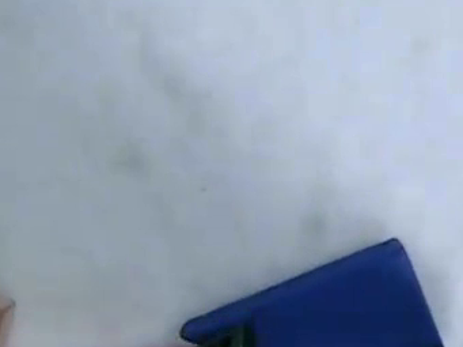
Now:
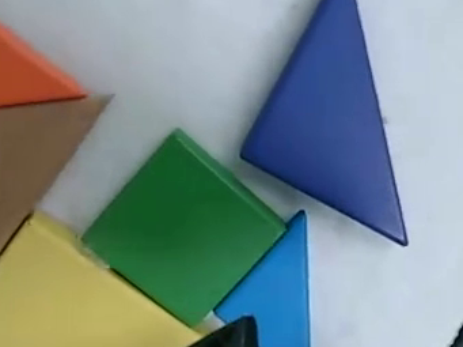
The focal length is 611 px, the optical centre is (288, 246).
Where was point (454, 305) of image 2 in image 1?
out of view
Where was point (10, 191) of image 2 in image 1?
out of view
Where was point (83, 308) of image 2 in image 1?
out of view
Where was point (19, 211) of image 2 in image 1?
out of view
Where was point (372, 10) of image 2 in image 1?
out of view
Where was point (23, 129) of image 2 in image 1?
out of view
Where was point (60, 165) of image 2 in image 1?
out of view
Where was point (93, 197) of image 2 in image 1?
out of view
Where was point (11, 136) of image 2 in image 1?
out of view
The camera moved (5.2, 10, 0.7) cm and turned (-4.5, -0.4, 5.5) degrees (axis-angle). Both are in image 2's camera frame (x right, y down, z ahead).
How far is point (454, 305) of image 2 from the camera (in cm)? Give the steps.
In image 1: out of view, so can't triangulate
Depth by eye ≈ 17.0 cm
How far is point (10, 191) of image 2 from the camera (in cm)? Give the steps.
In image 1: out of view, so can't triangulate
Depth by eye ≈ 14.5 cm
